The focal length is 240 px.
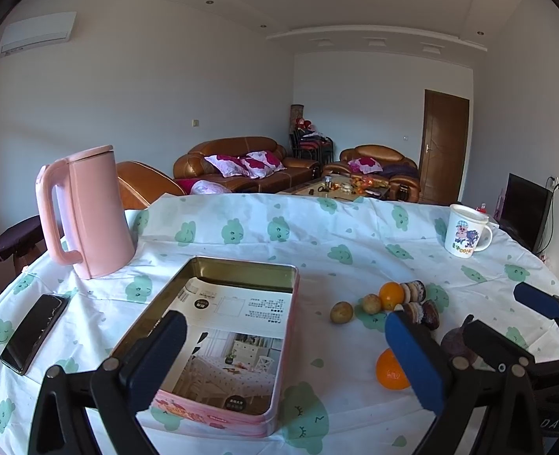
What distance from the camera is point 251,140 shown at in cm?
337.6

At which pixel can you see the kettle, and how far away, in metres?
[92,215], 0.305 metres

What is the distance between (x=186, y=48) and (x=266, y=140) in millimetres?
1947

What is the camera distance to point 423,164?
372.7cm

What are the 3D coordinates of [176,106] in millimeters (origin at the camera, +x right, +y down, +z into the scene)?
(-1212, -1448, 2397)

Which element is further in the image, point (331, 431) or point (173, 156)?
point (173, 156)

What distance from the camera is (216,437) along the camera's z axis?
0.433 feet

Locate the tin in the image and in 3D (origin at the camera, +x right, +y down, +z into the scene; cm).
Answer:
[229,329], at (-5.8, 11.5, 25.2)

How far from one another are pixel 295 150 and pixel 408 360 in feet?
14.531

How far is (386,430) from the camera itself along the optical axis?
0.436 ft

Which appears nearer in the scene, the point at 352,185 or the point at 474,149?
the point at 352,185

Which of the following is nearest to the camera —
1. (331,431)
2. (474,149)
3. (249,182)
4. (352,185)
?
(331,431)

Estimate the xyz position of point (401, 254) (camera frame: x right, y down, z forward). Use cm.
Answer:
(23.7, 4.9, 42.1)

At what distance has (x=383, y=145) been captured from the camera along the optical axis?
13.018 feet

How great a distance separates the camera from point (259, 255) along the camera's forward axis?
0.412 metres

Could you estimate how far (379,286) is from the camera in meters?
0.331

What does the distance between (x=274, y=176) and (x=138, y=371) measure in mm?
2985

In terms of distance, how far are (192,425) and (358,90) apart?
4.863m

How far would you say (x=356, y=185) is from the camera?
222.6 cm
